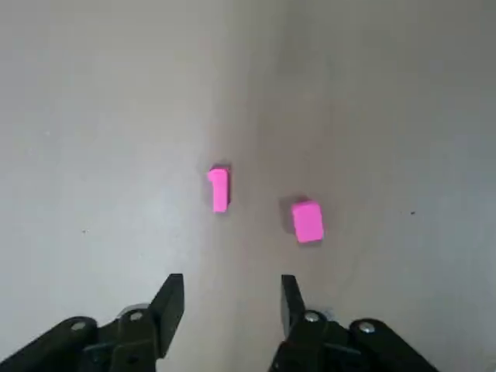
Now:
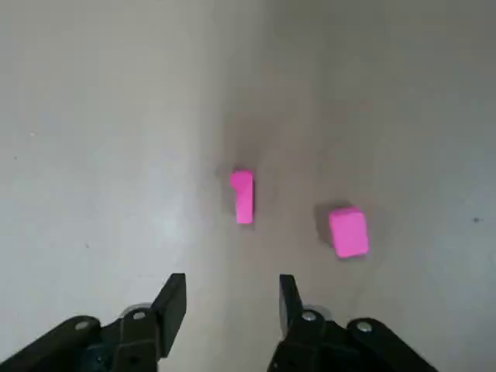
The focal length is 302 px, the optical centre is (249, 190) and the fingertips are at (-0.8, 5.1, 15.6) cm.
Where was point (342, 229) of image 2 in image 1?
[302, 218]
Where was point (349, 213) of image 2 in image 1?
[308, 205]
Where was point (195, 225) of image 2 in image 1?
[178, 215]
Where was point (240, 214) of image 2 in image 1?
[216, 204]
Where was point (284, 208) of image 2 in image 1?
[254, 200]
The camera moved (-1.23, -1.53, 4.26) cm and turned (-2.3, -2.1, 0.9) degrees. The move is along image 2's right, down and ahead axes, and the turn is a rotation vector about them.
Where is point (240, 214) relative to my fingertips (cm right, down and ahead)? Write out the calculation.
Same point in image 1: (216, 204)
Lens distortion: small
Without the rotation = (216, 204) rotated by (2.3, 2.1, -0.9) degrees = (227, 192)
Shift in y = 192 − 214 = -22 px
Pixels from centre = 192 − 190 = 2 px
Depth = (focal length × move down − pixels from centre × move ahead) ÷ shift = (302 × (-1.53) − 2 × 4.26) ÷ (-22) = (-462.06 − 8.52) ÷ (-22) = -470.58 ÷ (-22) = 21.4 cm
Right of the camera = (x − centre x) × depth ÷ focal length = (240 − 249) × 21.4 ÷ 302 = -0.6 cm
Down from the camera = (y − centre y) × depth ÷ focal length = (214 − 190) × 21.4 ÷ 302 = 1.7 cm
From the fingertips = (right, down, depth) − fingertips = (-0.6, 1.7, 21.4) − (-0.8, 5.1, 15.6) = (0.2, -3.4, 5.8) cm
Between the fingers? no
